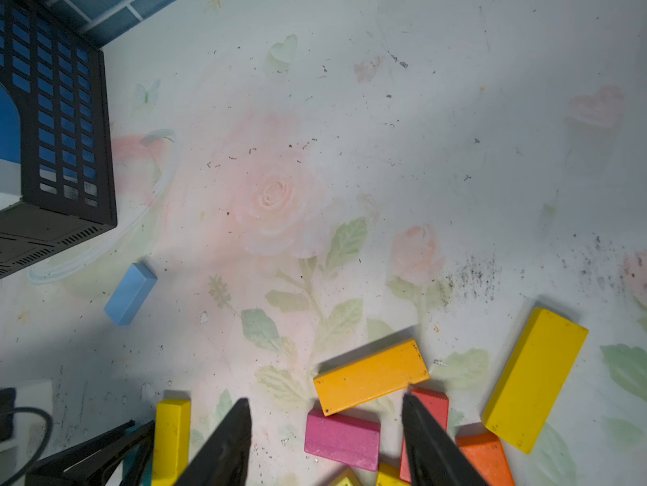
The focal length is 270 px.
Tell me the distance between the camera and pixel x=201, y=273. In centimetres, please. ~29.0 cm.
Tell me the distance between the camera and pixel x=200, y=135. In centimetres, please. ~32.1 cm.
Tell me the distance between the camera and pixel x=552, y=346. In centimetres, please. ~19.1 cm.
Tell me the distance between the camera and pixel x=238, y=365. In centimetres, please. ~26.1 cm.
